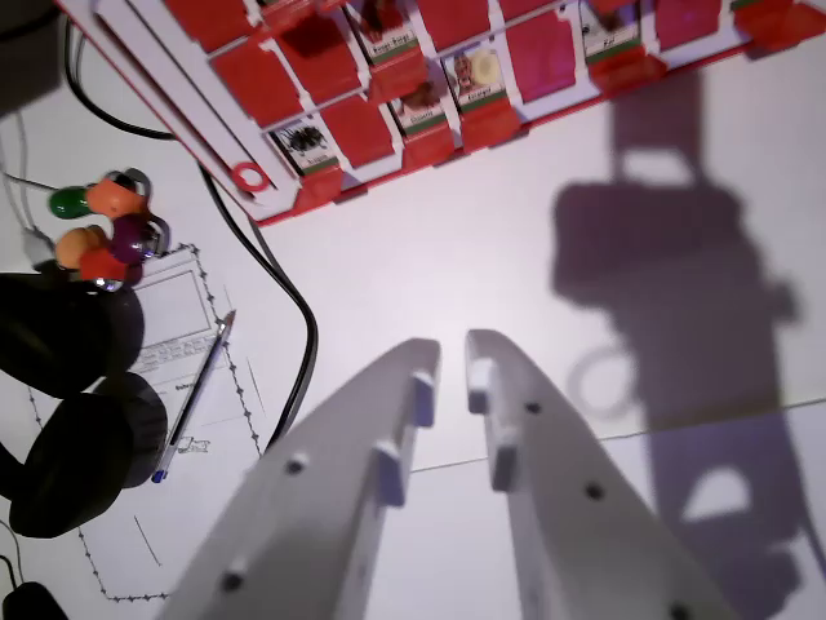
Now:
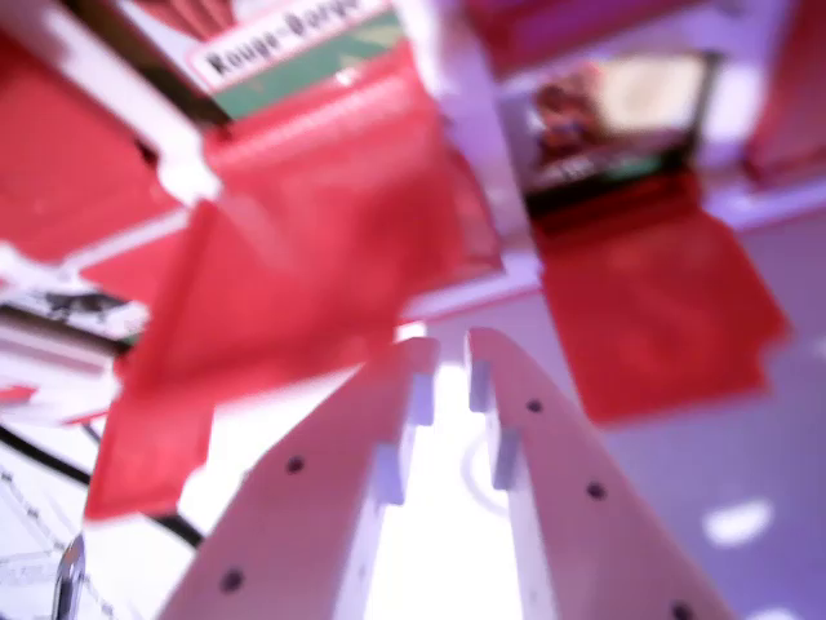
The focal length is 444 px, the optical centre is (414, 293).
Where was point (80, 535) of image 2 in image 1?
[235, 310]
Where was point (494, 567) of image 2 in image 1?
[450, 311]
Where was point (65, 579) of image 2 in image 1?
[217, 338]
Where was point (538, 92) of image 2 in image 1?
[456, 65]
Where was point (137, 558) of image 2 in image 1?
[264, 322]
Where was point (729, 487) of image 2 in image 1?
[555, 256]
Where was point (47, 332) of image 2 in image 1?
[284, 154]
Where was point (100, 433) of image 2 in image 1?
[266, 240]
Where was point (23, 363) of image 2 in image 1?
[276, 161]
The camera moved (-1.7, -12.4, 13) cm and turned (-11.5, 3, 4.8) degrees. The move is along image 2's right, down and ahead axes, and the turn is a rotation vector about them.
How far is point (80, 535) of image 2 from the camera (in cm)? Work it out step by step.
In image 1: (235, 310)
Lens distortion: small
With the camera's turn undone = (235, 310) rotated by (11.5, -3, -4.8) degrees = (204, 236)
Disparity in y = 236 − 535 = -299 px
Pixels from centre = 236 − 293 = -57 px
Depth = (focal length × move down − pixels from centre × move ahead) / disparity = (444 × (-12.4) − (-57) × 13) / (-299) = (-5505.6 − (-741)) / (-299) = -4764.6 / (-299) = 15.9 cm
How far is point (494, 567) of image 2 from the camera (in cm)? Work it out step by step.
In image 1: (450, 311)
Lens distortion: small
With the camera's turn undone = (450, 311) rotated by (11.5, -3, -4.8) degrees = (425, 219)
Disparity in y = 219 − 567 = -348 px
Pixels from centre = 219 − 293 = -74 px
Depth = (focal length × move down − pixels from centre × move ahead) / disparity = (444 × (-12.4) − (-74) × 13) / (-348) = (-5505.6 − (-962)) / (-348) = -4543.6 / (-348) = 13.1 cm
